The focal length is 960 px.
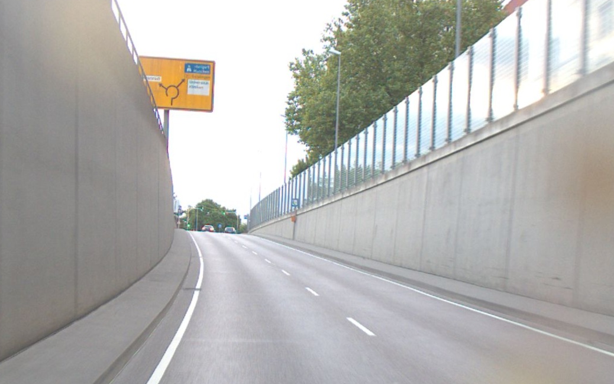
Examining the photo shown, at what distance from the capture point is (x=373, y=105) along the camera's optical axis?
234 ft

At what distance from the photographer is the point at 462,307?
22638mm

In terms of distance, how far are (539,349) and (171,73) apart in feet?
105

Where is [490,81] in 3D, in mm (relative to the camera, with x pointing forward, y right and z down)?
(29180, 5525, -3174)

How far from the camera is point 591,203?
19.6 meters

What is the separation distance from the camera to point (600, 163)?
19.4 m

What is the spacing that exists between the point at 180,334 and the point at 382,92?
57.9 meters

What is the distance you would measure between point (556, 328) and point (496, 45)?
517 inches

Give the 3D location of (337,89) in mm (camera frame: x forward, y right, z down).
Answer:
(72496, 2301, -7370)

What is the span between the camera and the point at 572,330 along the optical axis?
1644 centimetres

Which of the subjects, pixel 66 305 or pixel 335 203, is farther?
pixel 335 203

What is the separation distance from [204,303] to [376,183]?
24.6 m

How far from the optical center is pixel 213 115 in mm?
44068

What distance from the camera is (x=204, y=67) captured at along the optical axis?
44.2m

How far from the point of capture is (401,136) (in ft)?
135

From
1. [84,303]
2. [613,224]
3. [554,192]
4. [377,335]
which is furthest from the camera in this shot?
[554,192]

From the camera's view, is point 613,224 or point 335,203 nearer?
point 613,224

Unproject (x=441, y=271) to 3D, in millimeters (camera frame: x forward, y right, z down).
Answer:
(31534, 4444, 2493)

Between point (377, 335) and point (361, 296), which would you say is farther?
point (361, 296)

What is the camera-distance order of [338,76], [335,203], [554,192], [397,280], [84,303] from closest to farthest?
[84,303], [554,192], [397,280], [335,203], [338,76]

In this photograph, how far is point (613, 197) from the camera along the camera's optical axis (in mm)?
18634

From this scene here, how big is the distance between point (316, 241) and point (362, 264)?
72.5 feet

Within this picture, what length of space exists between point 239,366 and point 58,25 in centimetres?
486
